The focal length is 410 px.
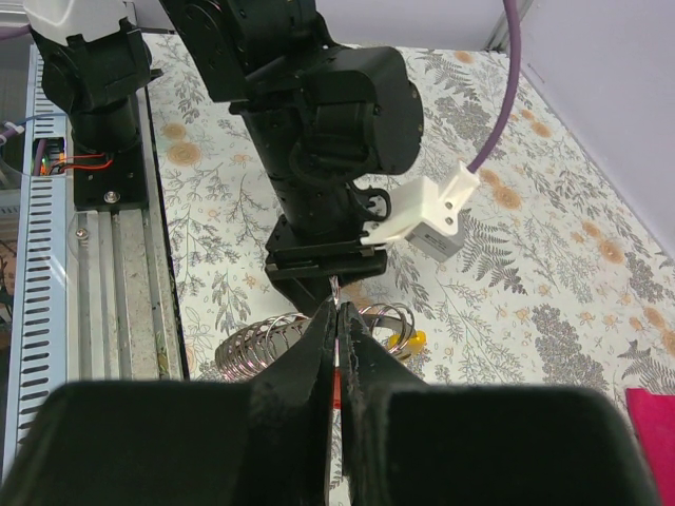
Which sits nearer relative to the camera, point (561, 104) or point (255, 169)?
point (255, 169)

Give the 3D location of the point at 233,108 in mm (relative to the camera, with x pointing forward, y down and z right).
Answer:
(269, -98, -70)

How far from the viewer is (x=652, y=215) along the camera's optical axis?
2.188 ft

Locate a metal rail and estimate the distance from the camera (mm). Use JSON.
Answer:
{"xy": [117, 286], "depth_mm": 393}

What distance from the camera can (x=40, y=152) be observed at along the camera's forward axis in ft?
1.48

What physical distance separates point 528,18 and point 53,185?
35.38 inches

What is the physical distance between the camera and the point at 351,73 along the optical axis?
0.697ft

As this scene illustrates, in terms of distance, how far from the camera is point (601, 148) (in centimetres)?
73.2

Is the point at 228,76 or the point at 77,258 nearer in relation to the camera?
the point at 228,76

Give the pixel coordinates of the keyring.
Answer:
[265, 339]

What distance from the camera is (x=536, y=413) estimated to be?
0.03 meters

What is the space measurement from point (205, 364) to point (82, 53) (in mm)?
288

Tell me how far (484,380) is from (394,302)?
12.5 centimetres

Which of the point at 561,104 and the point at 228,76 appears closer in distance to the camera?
the point at 228,76

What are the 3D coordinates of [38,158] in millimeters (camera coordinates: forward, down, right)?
(445, -108, -331)

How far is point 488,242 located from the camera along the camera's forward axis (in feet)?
1.80

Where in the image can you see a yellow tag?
(408, 339)

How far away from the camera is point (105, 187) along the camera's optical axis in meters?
0.43

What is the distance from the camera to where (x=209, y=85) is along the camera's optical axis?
0.829ft
